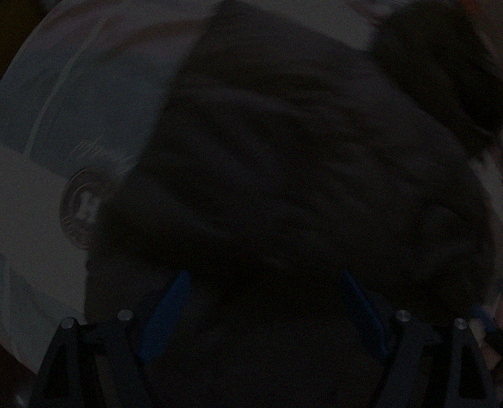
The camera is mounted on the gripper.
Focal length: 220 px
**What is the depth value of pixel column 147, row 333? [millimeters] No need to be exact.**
66 millimeters

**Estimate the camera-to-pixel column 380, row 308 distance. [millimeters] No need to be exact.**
76 millimeters

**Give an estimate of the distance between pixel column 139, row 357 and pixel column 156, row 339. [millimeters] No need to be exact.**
13 millimeters

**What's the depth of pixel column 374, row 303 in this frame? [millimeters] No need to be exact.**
80 millimeters

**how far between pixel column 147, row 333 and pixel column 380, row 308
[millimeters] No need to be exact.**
95 millimeters

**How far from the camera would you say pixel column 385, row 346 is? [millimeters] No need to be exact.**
58 millimeters

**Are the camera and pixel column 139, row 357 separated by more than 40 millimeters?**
yes

